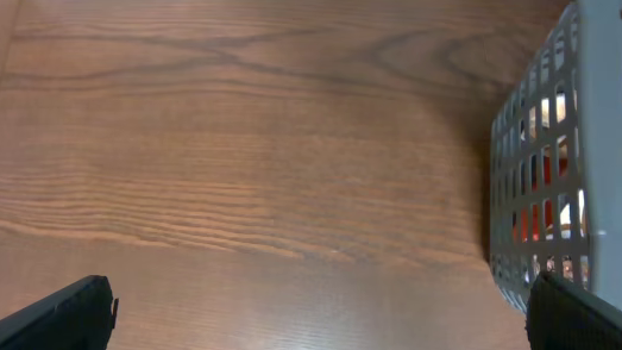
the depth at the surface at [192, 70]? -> 50.3 cm.
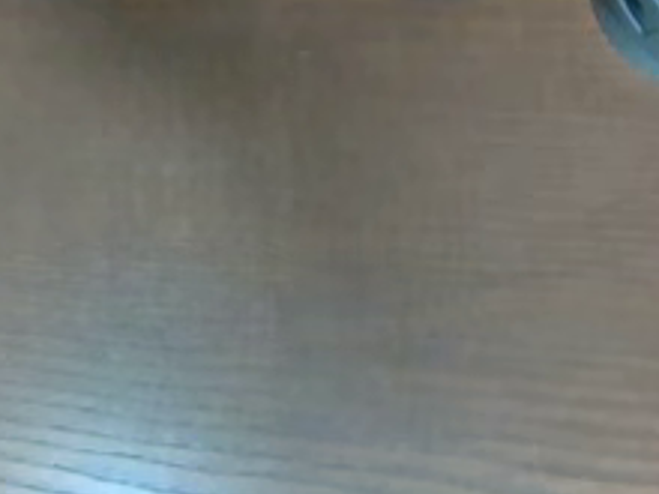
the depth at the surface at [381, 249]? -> 35.5 cm.
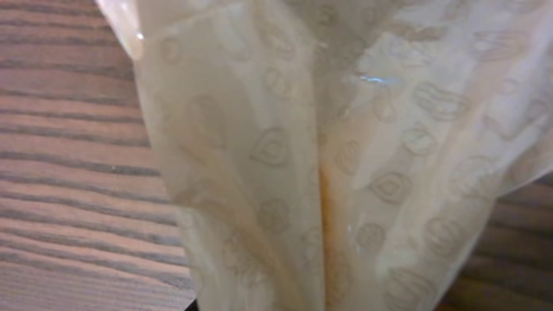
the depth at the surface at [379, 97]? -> 9.2 cm.
